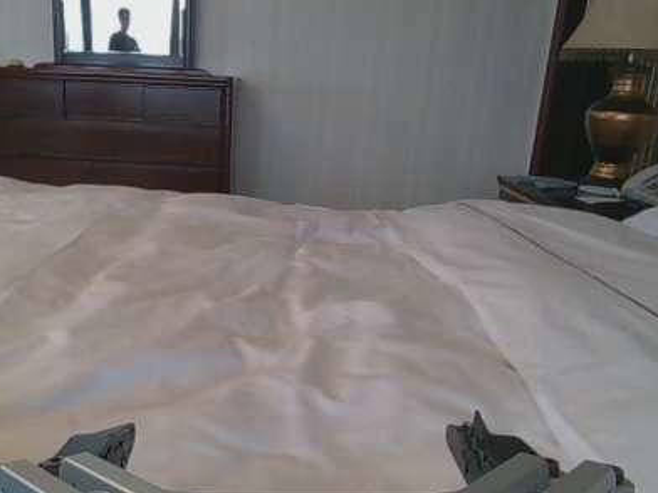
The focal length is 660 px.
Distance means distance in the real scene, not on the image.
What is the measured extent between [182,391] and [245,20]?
3.04m

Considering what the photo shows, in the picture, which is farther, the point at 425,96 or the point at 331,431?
the point at 425,96

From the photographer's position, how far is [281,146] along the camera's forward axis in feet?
11.59

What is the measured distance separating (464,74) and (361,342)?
303.0 centimetres

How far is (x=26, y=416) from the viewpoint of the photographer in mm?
543

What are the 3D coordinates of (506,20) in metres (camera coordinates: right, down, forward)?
(0.882, -1.134, 3.475)

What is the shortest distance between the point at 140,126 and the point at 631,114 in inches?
77.46

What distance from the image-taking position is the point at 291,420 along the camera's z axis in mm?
588

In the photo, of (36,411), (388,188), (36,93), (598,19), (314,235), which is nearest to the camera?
(36,411)

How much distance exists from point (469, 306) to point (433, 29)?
112.25 inches

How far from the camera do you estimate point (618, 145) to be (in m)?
2.29

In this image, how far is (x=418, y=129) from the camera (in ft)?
11.72

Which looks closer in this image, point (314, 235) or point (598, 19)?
point (314, 235)

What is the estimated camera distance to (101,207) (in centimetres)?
130.5

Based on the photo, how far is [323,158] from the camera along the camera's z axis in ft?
11.70

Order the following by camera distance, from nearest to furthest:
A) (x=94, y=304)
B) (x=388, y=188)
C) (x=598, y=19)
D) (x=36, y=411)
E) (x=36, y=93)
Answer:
(x=36, y=411) < (x=94, y=304) < (x=598, y=19) < (x=36, y=93) < (x=388, y=188)

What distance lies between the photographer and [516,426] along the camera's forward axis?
0.60 metres

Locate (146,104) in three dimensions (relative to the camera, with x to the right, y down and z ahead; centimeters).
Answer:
(-82.4, -64.1, 293.7)

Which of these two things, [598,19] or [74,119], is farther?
[74,119]

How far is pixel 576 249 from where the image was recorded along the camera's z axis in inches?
41.56

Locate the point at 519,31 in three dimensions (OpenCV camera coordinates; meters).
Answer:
(0.953, -1.087, 3.492)

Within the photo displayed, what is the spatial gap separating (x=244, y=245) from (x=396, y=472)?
2.332 feet

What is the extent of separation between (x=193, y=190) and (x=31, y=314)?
92.14 inches
